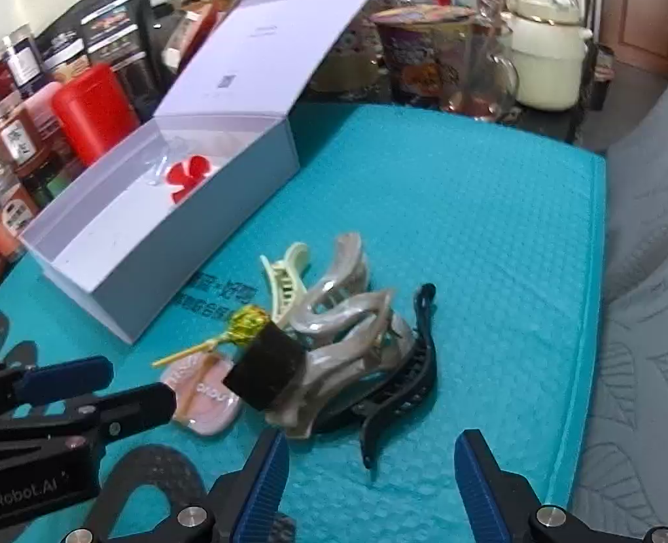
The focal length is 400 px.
The 3D distance between the spot at pixel (555, 255) and the spot at pixel (546, 130) comes to 9.0 in.
The spot at pixel (402, 378) appears at a camera distance of 7.6 in.
The spot at pixel (585, 309) sits 8.2 in from the camera.
